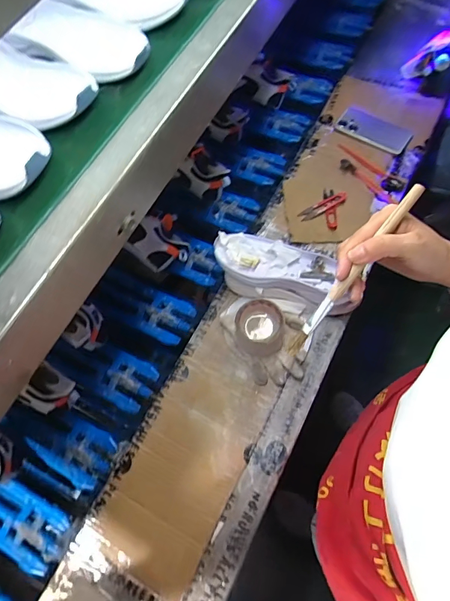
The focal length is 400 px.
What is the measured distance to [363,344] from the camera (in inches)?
50.38

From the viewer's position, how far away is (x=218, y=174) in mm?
818

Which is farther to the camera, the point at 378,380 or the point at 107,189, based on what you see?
the point at 378,380

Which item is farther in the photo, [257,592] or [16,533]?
[257,592]

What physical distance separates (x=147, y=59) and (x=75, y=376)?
52.7 centimetres

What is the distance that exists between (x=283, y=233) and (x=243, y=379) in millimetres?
306

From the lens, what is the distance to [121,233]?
441 mm

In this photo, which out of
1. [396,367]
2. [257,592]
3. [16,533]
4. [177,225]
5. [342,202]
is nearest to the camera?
[16,533]

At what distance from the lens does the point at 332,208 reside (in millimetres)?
785

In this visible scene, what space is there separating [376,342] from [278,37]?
2.959ft

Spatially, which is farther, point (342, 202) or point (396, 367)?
point (396, 367)

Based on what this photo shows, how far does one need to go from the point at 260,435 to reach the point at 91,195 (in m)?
0.45

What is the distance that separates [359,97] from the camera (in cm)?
89.6

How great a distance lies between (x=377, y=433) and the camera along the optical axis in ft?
1.53

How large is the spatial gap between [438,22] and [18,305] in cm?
119.5

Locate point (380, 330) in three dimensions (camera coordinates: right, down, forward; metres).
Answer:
(0.489, 0.096, 1.253)

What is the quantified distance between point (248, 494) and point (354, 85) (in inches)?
34.90

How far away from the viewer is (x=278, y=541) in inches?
44.98

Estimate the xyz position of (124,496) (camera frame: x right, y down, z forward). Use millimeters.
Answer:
(-157, 304, 619)

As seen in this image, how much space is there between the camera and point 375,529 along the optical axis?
1.327 ft

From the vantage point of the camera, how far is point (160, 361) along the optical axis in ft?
3.08

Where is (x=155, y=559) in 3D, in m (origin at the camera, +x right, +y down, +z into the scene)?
(-0.101, 0.377, 0.582)

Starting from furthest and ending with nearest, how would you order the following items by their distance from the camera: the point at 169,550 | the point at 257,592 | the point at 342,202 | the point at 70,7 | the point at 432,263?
the point at 257,592 > the point at 342,202 > the point at 169,550 > the point at 70,7 > the point at 432,263
